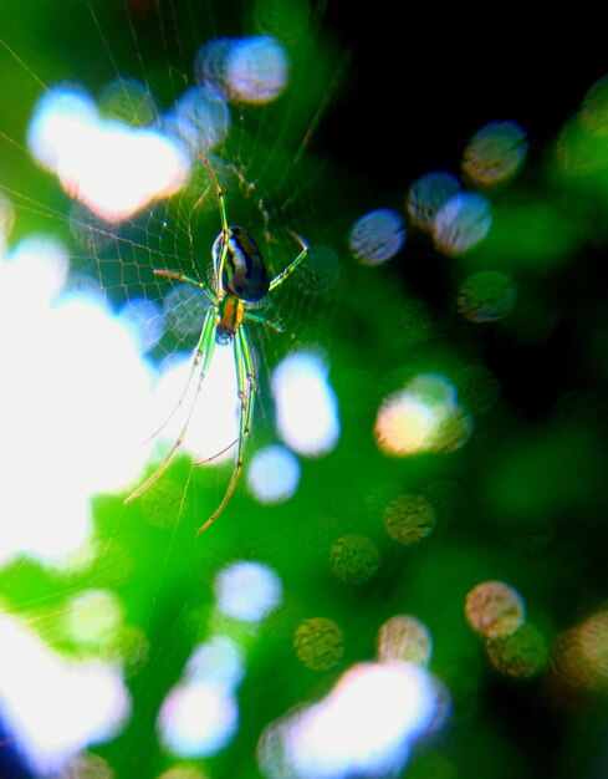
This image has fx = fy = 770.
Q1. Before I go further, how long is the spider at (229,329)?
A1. approx. 2.0 centimetres

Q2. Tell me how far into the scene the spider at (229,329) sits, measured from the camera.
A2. approx. 4.4 centimetres

